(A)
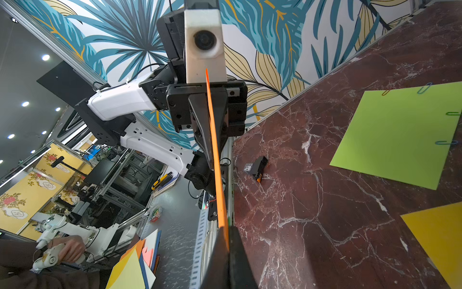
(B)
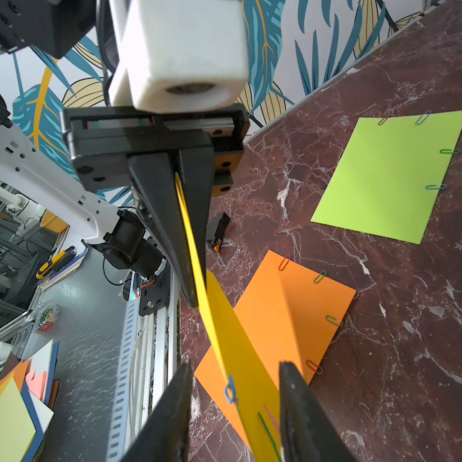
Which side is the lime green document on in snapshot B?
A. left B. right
B. right
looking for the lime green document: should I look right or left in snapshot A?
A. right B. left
A. right
